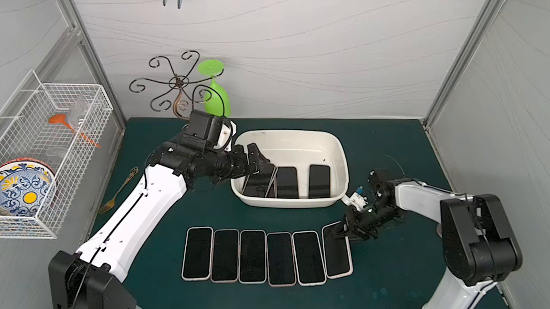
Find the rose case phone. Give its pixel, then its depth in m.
(226, 244), 0.920 m
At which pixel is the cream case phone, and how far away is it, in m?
(307, 250), 0.904 m
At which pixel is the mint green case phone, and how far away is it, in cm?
(252, 257), 89.0 cm
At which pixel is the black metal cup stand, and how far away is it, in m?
(159, 103), 0.827 m
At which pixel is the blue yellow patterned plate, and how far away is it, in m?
(16, 187), 0.631 m
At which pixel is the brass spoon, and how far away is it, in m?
(107, 205), 0.997 m
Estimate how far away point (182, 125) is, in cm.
100.7
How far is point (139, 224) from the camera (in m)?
0.470
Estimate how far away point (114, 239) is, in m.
0.449
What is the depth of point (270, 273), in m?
0.861
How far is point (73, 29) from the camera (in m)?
0.937
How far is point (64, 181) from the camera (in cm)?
62.9
